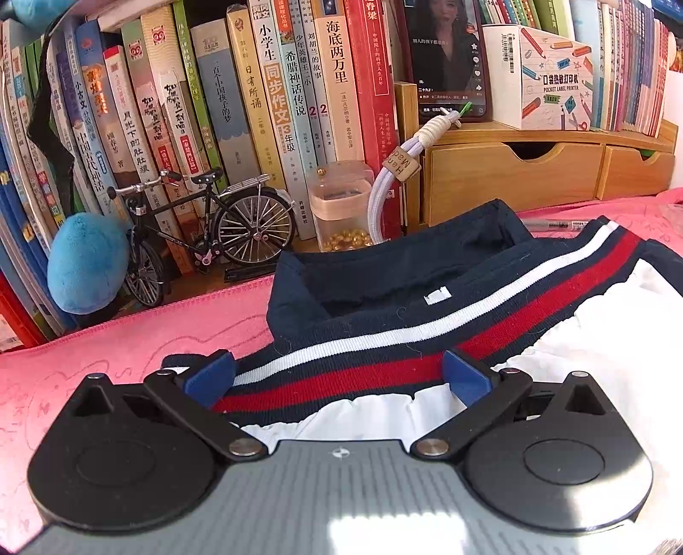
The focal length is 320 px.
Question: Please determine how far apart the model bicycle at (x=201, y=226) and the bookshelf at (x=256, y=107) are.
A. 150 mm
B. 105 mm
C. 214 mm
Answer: B

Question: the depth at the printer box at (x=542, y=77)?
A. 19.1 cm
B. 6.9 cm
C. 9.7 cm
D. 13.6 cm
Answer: A

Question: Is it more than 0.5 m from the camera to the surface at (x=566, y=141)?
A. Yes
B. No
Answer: B

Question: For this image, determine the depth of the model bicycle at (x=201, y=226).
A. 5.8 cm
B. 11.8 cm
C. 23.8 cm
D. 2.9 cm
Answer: C

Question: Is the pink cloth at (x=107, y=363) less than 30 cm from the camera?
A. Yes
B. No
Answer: A

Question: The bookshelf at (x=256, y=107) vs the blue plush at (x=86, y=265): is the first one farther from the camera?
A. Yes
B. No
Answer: A

